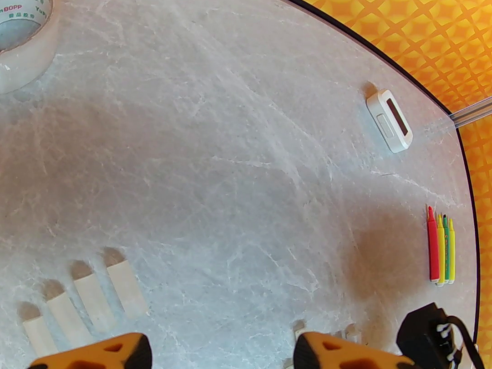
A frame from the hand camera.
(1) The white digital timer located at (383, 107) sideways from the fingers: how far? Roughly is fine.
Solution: right: 0.25 m
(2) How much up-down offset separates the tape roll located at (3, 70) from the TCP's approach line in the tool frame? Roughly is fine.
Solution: up: 0.09 m
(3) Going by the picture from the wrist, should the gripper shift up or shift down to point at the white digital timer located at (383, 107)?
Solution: up
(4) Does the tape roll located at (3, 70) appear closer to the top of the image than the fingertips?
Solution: yes
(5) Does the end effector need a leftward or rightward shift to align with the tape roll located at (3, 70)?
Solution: left
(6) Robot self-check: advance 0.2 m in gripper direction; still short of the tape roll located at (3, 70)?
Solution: no
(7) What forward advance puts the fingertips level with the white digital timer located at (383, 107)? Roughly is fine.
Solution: roughly 0.30 m
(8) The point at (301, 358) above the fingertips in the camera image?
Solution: no
